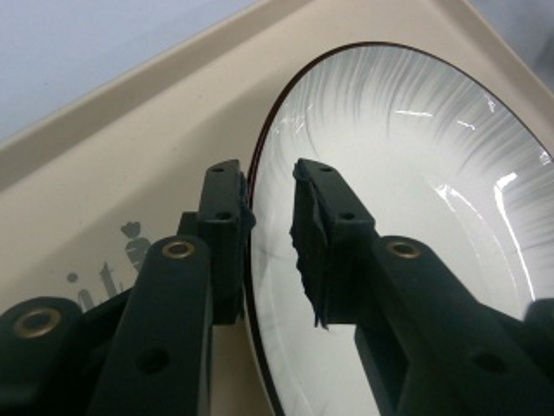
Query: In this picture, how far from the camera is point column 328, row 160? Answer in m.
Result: approx. 0.158m
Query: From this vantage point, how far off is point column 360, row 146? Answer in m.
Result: approx. 0.169m
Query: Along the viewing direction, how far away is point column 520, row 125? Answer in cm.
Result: approx. 18.9cm
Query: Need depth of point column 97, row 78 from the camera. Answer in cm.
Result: approx. 13.4cm
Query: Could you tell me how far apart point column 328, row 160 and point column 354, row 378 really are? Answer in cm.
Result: approx. 8.2cm
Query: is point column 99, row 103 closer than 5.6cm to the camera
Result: nope
